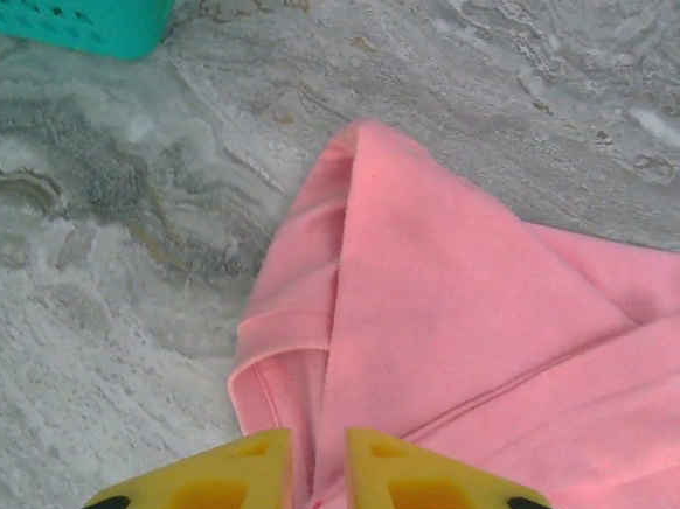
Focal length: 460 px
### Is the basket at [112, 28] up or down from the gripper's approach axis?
Up

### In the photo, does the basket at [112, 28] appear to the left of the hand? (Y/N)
Y

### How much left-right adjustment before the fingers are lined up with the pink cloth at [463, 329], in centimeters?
6.1 centimeters right

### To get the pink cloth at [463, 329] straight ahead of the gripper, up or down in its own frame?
Down

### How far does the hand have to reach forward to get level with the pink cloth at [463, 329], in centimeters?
Around 9.6 centimeters

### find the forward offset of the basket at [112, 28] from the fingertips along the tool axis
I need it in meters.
Around 0.145 meters

